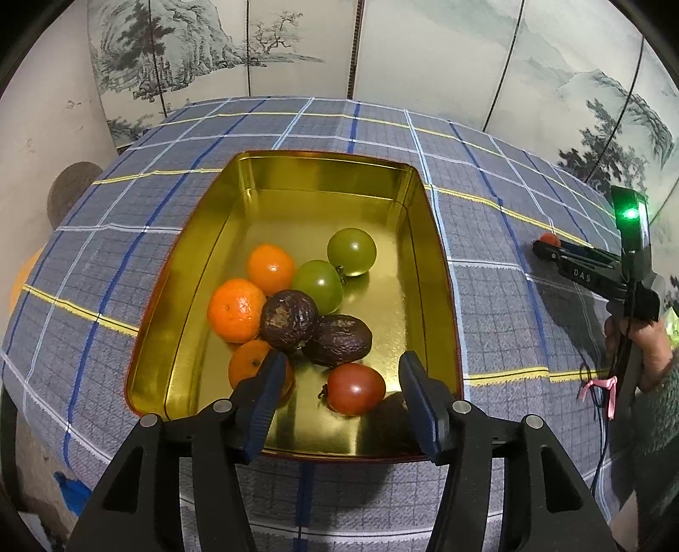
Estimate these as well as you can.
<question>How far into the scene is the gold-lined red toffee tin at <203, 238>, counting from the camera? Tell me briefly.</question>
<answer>18 cm, roughly.</answer>
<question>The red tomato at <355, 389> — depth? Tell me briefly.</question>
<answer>Depth: 13 cm.</answer>
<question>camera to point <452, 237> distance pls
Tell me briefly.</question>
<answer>Looks like 24 cm.</answer>
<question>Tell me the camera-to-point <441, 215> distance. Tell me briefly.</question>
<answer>Around 26 cm.</answer>
